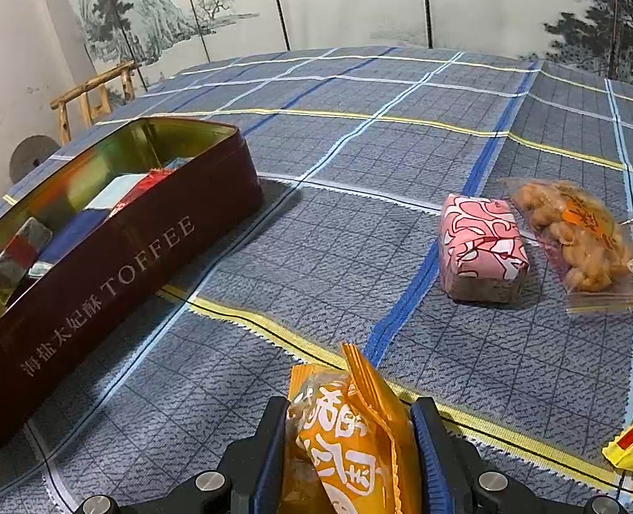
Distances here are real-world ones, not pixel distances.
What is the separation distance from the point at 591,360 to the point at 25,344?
9.99 inches

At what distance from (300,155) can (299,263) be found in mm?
121

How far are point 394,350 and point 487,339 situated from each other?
0.038 m

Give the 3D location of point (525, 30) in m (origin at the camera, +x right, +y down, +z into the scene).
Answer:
(0.505, -0.602, 0.761)

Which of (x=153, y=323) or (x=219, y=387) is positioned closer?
(x=219, y=387)

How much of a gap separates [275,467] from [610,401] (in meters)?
0.121

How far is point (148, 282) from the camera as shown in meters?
0.198

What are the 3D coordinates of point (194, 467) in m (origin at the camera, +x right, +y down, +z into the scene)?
(-0.047, 0.076, 0.123)

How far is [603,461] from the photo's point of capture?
90 mm

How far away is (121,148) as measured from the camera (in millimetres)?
315

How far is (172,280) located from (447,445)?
171 mm

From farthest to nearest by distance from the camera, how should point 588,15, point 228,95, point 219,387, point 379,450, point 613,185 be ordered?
point 588,15 > point 228,95 > point 613,185 > point 219,387 > point 379,450

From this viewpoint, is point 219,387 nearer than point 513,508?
No

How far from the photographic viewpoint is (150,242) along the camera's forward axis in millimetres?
191

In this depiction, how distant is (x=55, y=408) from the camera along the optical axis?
0.513 ft

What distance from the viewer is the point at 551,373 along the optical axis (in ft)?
0.396

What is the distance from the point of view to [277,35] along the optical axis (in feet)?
3.954

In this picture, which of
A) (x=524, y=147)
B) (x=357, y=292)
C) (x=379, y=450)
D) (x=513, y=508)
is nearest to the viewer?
(x=513, y=508)

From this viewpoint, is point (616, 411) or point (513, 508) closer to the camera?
point (513, 508)

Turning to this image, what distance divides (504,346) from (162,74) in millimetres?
1999

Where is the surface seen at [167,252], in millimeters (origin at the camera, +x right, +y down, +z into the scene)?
(-81, -4, 201)

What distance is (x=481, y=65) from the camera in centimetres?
41.7

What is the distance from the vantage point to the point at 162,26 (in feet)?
4.778
